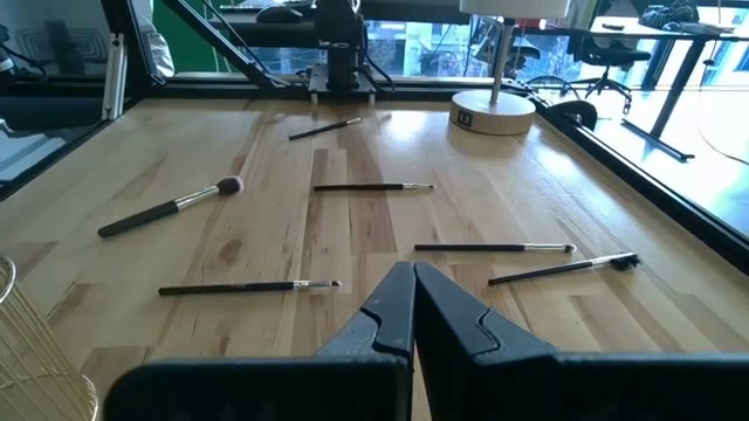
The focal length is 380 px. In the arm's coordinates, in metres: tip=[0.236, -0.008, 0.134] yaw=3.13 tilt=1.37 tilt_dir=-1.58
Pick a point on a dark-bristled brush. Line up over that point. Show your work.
Dark-bristled brush: at (229, 186)
Going straight down, the gripper lands: below the picture
Gap right in the picture ≈ -0.177 m
Gap up in the picture ≈ 0.287 m
Picture right, in the arm's axes = (cos(yaw), sin(yaw)) = (cos(3.13), sin(3.13)) = (-1.000, 0.012)
Picture up, in the arm's axes = (-sin(yaw), cos(yaw)) = (-0.012, -1.000)
Move = gap right × picture right + gap up × picture up = -0.177 × (-1.000, 0.012) + 0.287 × (-0.012, -1.000) = (0.174, -0.289) m
New position = tip + move = (0.236, -0.008) + (0.174, -0.289) = (0.410, -0.297) m
Length of the move = √(0.174² + (-0.289)²) = 0.337 m
Lined up to begin with (within 0.02 m)? 0.337 ≥ 0.02, so no
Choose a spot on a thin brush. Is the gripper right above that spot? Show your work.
Thin brush: at (229, 288)
Going straight down, the gripper lands: below the picture
Gap right in the picture ≈ -0.130 m
Gap up in the picture ≈ 0.142 m
Picture right, in the arm's axes = (cos(yaw), sin(yaw)) = (cos(3.13), sin(3.13)) = (-1.000, 0.012)
Picture up, in the arm's axes = (-sin(yaw), cos(yaw)) = (-0.012, -1.000)
Move = gap right × picture right + gap up × picture up = -0.130 × (-1.000, 0.012) + 0.142 × (-0.012, -1.000) = (0.128, -0.144) m
New position = tip + move = (0.236, -0.008) + (0.128, -0.144) = (0.364, -0.152) m
Length of the move = √(0.128² + (-0.144)²) = 0.193 m
Lined up (within 0.02 m)? 0.193 ≥ 0.02, so no
